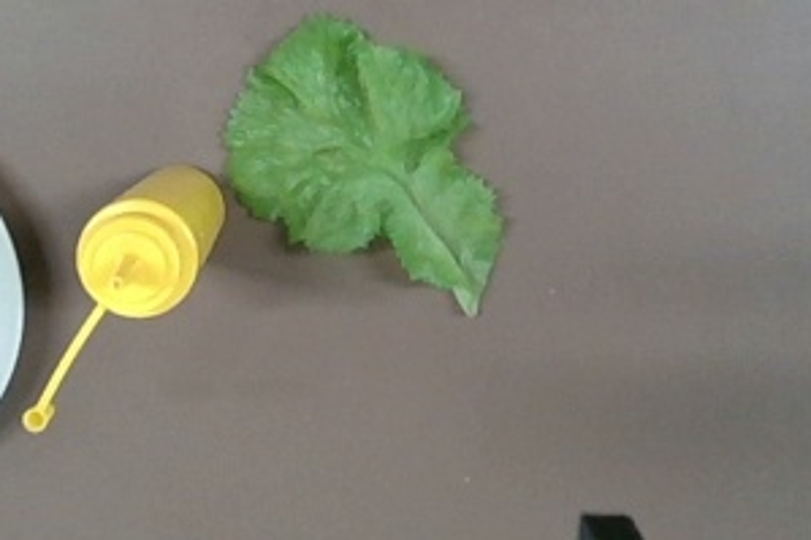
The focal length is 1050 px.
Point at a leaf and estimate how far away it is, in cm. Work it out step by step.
Position in the image: (345, 126)
Opposite edges: (240, 98), (495, 203)
Span in the image = √((495 - 240)² + (203 - 98)²) = 276 px
True span ≈ 14.2 cm
Distance from the camera = focal length × true span / span in the image = 1050 × 14.2 / 276 = 54.0 cm
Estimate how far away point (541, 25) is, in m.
0.540
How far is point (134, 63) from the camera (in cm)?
54.5
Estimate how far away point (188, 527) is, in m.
0.572
